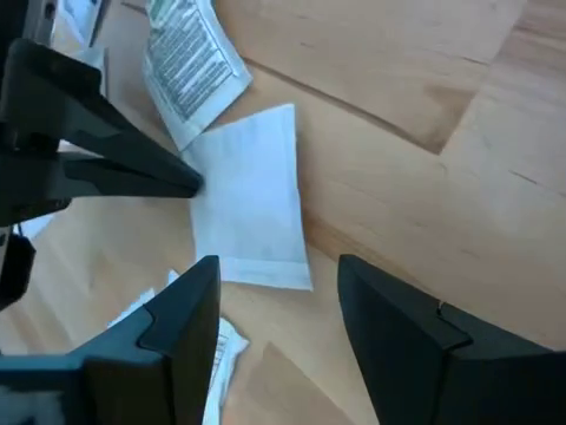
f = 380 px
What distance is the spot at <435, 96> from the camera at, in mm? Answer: 102 millimeters
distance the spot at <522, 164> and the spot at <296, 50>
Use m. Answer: 0.073 meters
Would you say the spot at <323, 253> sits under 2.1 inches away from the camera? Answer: no
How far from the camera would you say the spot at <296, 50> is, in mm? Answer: 125 millimeters
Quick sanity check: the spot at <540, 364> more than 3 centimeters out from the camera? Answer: yes
